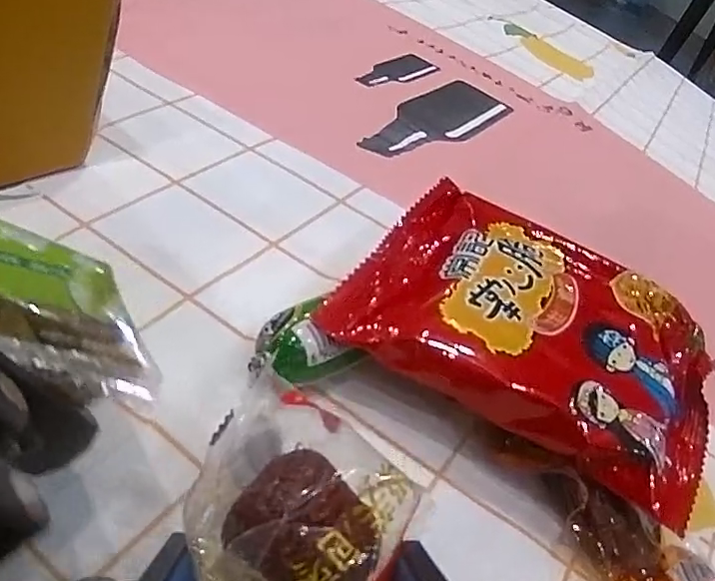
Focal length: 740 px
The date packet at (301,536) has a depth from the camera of 12.7cm.
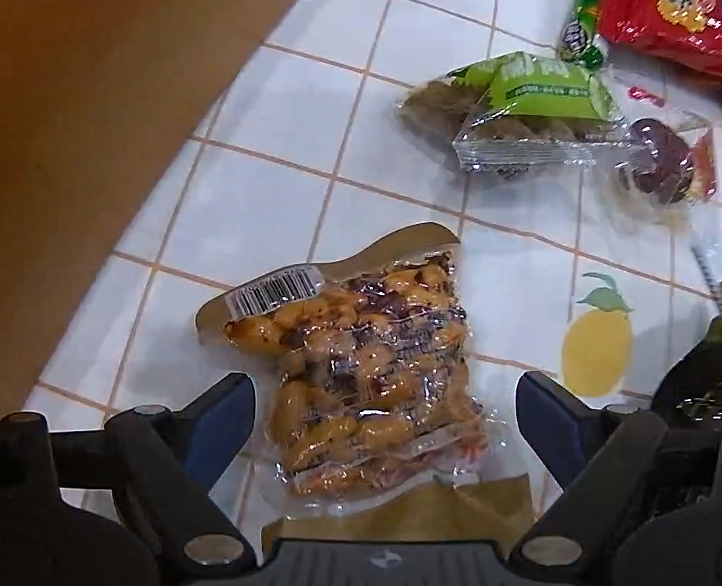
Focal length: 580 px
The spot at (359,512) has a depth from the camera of 16.6cm.
